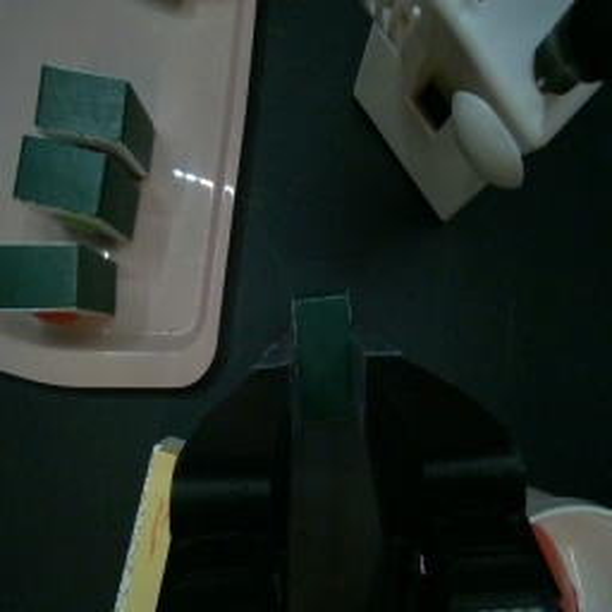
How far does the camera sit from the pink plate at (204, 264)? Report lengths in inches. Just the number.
7.6
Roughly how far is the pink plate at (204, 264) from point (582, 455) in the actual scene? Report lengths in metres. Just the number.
0.209
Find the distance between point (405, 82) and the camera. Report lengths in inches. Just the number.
6.5
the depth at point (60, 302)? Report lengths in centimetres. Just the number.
15.2
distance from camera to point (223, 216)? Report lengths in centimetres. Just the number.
18.8
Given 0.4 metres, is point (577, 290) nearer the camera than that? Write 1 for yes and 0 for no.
1
